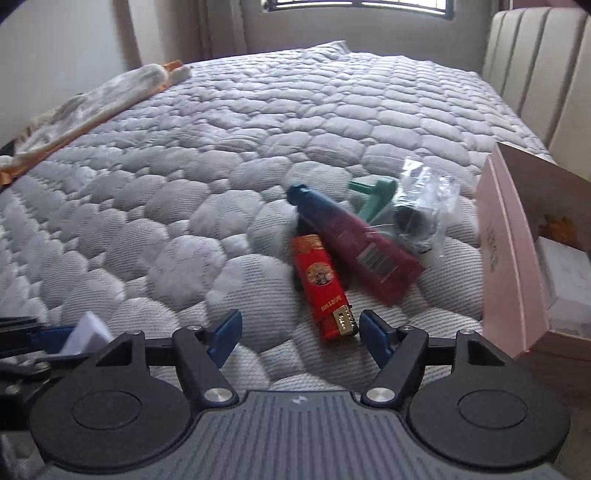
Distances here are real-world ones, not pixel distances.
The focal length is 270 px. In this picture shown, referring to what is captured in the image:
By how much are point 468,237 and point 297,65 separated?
0.74 metres

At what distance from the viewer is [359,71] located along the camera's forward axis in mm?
629

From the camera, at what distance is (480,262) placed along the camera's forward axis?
18.7 cm

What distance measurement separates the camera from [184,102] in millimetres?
538

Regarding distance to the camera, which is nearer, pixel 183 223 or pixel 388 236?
pixel 388 236

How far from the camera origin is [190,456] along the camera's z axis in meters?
0.04

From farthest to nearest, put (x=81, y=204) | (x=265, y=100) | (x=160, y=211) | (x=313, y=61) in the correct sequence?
(x=313, y=61), (x=265, y=100), (x=81, y=204), (x=160, y=211)

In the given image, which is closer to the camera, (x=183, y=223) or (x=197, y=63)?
(x=183, y=223)

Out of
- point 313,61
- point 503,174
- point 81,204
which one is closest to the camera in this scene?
point 503,174

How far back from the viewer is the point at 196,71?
2.910 ft

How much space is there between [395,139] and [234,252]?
257 mm

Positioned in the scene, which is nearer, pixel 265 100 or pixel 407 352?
pixel 407 352

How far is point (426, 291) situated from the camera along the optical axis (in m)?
0.18

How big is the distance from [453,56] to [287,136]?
1.79 m

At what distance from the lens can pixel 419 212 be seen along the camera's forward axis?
0.585 feet

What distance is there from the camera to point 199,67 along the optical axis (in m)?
0.97

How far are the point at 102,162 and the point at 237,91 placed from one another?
13.01 inches

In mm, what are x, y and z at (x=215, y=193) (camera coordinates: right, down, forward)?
(-88, -58, 278)

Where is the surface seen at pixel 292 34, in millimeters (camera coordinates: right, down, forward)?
(-55, -1590, 1588)

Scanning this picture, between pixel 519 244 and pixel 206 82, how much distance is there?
0.86 metres

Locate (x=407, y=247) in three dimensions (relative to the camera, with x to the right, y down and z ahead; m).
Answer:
(0.073, -0.001, 0.179)

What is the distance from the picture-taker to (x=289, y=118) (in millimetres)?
406

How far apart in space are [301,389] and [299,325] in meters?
0.04
